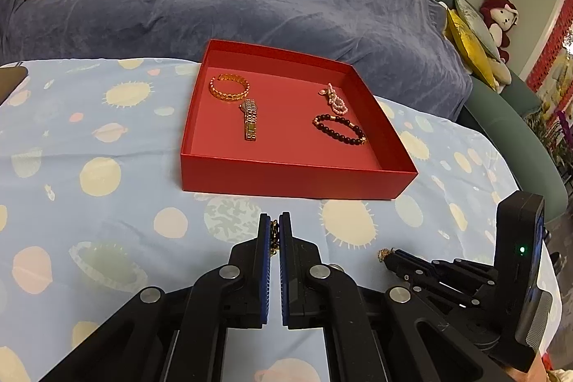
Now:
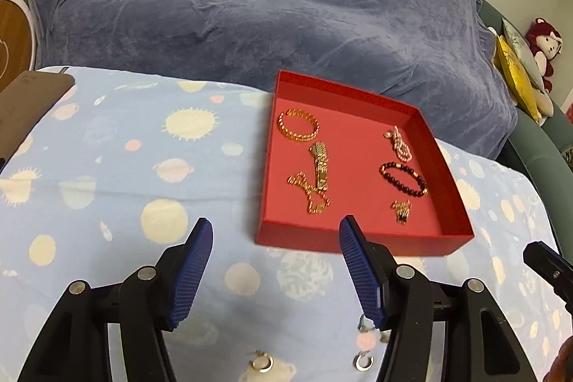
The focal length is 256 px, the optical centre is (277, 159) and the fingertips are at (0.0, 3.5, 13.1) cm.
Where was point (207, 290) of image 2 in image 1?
[136, 235]
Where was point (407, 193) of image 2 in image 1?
[344, 141]
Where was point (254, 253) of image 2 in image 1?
[182, 198]
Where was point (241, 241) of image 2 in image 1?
[169, 188]
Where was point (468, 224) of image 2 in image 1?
[411, 165]
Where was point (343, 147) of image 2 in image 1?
[275, 103]
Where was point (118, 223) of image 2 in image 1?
[60, 183]
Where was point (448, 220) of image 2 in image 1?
[390, 163]
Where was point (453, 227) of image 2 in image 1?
[395, 169]
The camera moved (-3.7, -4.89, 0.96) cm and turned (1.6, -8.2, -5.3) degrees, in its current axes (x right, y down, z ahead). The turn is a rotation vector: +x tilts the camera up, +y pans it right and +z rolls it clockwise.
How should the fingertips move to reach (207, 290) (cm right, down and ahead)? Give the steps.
In image 1: (136, 235)
Lens distortion: too large to triangulate
Depth by eye ~ 18.5 cm
Right of the camera ~ -5.7 cm
Down from the camera ~ 10.8 cm
Offset = (right, down, depth) - fingertips = (-5.7, 10.8, 18.5) - (0.0, 3.5, 13.1) = (-5.7, 7.3, 5.4) cm
Between the fingers? no
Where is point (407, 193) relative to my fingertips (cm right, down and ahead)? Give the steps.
In image 1: (344, 141)
Lens distortion: too large to triangulate
Depth by eye ~ 30.7 cm
Right of the camera ~ 17.4 cm
Down from the camera ~ 4.6 cm
Offset = (right, down, depth) - fingertips = (17.4, 4.6, 30.7) - (0.0, 3.5, 13.1) = (17.4, 1.1, 17.6) cm
Between the fingers? no
